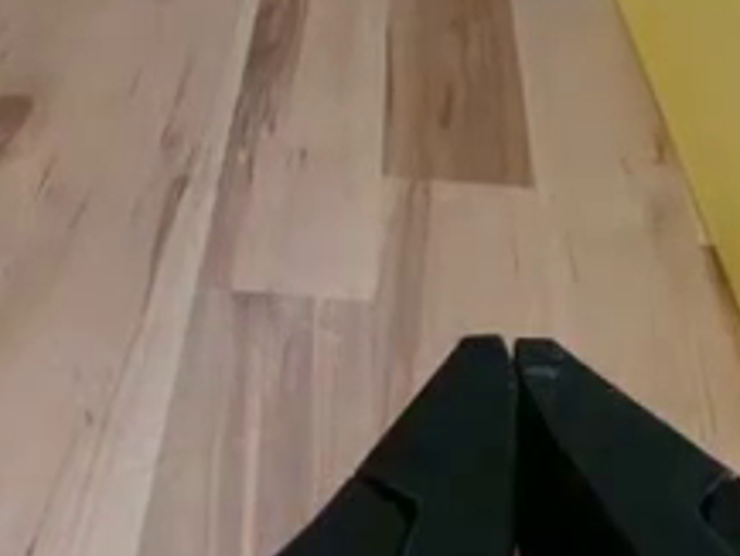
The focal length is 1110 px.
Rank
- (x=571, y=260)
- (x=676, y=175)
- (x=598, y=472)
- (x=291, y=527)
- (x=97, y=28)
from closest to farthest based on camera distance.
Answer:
1. (x=598, y=472)
2. (x=291, y=527)
3. (x=571, y=260)
4. (x=676, y=175)
5. (x=97, y=28)

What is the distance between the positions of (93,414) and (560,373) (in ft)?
0.55

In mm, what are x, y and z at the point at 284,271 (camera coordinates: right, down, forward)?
(-21, -2, 279)

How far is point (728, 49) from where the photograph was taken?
282mm

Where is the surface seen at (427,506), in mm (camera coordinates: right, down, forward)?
(4, 14, 70)

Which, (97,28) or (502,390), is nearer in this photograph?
(502,390)

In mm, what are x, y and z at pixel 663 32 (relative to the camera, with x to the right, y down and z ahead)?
(92, -77, 338)

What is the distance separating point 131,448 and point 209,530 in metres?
0.03

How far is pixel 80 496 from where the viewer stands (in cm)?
22.8

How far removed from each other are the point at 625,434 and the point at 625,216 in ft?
0.76

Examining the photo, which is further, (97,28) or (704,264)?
(97,28)

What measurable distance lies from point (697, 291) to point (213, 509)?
0.452ft

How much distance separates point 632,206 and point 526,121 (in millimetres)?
47

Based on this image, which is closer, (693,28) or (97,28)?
(693,28)

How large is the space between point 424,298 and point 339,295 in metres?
0.02

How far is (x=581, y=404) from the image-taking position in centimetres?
8.8

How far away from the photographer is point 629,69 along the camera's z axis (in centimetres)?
36.4

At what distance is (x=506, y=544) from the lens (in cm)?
6.7

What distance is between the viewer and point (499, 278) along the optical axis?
0.934 ft

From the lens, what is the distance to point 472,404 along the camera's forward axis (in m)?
0.09

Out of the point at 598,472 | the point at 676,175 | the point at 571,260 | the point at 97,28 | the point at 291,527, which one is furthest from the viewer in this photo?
the point at 97,28

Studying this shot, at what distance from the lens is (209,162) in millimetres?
309

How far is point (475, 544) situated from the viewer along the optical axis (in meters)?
0.07
